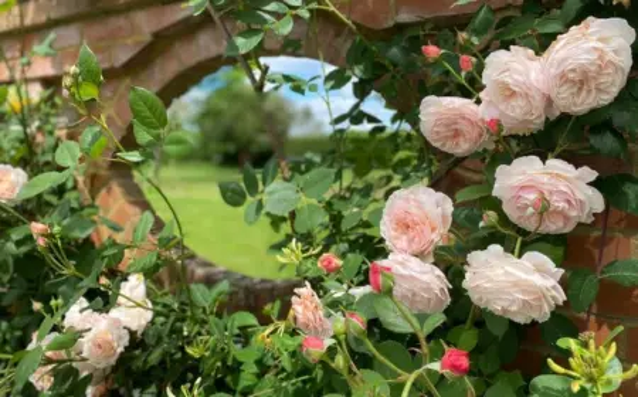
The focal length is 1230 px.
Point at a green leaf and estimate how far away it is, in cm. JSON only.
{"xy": [41, 183], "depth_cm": 125.6}
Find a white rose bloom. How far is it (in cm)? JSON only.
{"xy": [513, 284], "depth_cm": 104.1}
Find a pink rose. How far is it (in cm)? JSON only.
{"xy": [547, 194], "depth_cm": 105.9}
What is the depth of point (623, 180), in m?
1.128
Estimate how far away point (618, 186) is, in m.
1.126
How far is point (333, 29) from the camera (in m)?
1.436
